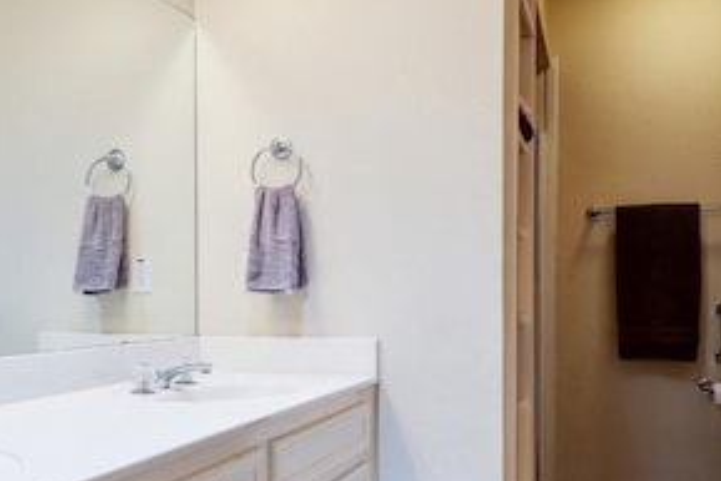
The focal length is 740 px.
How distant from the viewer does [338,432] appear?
1.71 m

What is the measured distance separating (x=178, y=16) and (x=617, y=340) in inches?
88.9

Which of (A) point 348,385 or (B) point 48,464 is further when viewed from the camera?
(A) point 348,385

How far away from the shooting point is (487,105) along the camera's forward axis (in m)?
1.93

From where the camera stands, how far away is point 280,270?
1998 millimetres

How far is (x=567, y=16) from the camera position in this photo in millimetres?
3483

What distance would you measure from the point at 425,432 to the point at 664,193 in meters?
1.90

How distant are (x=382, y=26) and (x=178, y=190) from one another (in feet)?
2.38

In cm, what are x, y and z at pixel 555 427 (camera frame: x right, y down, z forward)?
(88, 86, 332)

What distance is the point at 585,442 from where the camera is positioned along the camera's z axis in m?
3.31

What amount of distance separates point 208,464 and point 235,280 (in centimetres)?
100

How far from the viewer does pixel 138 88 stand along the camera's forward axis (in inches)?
80.6

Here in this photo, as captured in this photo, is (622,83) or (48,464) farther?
(622,83)

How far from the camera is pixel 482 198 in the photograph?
192cm

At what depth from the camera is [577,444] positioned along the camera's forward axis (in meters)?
3.32

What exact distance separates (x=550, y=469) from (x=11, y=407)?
8.13 ft

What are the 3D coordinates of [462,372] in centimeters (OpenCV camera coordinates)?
(27, 35, 191)

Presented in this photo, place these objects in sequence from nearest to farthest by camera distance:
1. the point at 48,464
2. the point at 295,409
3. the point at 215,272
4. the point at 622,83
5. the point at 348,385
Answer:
the point at 48,464, the point at 295,409, the point at 348,385, the point at 215,272, the point at 622,83

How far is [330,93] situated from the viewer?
81.5 inches

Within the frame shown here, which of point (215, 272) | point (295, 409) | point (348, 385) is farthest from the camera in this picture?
point (215, 272)

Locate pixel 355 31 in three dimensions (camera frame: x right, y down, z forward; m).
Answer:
(-0.02, -0.56, 2.07)

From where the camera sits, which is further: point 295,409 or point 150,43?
point 150,43

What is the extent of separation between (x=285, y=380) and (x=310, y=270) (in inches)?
12.4
